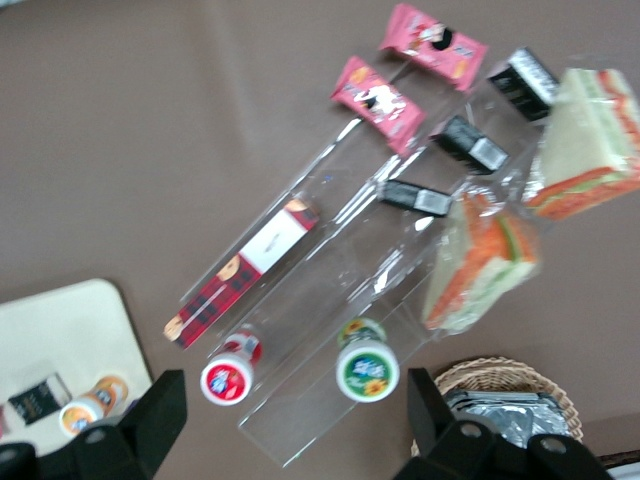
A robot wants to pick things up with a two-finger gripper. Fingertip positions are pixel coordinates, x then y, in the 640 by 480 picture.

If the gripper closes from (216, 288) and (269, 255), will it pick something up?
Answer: No

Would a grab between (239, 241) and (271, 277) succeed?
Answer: Yes

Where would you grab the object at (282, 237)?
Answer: [[226, 254], [260, 288]]

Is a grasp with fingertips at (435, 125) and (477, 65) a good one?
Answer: No

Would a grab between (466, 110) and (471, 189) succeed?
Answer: No

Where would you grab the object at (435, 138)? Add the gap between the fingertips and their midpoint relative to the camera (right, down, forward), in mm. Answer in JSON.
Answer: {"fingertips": [[447, 177], [484, 118]], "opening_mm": 75, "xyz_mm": [159, -104, 431]}

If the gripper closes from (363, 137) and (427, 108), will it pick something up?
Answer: No

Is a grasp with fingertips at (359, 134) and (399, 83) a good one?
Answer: Yes

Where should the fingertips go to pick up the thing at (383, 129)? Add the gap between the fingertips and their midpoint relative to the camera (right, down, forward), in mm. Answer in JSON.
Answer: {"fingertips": [[360, 129], [394, 85]], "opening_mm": 70, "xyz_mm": [69, -174, 502]}

